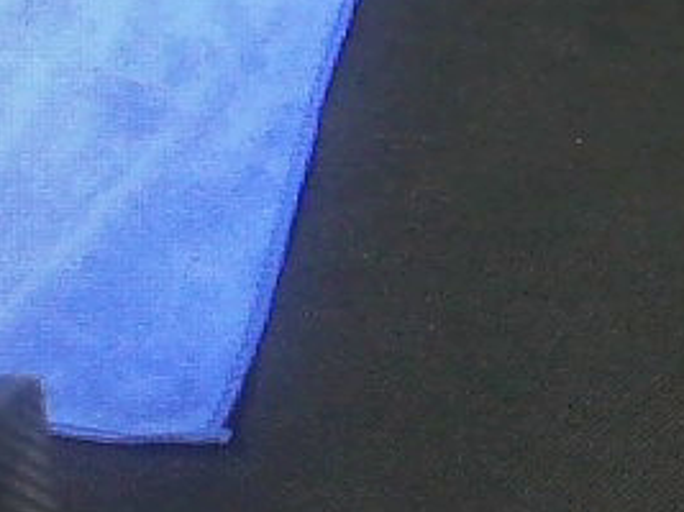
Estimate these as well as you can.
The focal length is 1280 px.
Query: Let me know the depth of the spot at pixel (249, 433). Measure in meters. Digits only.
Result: 0.389
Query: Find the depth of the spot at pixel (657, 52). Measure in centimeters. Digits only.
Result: 44.9
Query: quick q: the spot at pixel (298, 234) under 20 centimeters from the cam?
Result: No.
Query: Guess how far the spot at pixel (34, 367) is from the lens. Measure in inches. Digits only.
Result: 16.0
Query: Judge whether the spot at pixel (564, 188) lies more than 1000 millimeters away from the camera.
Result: No.
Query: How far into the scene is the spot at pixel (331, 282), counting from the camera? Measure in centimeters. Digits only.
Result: 41.3
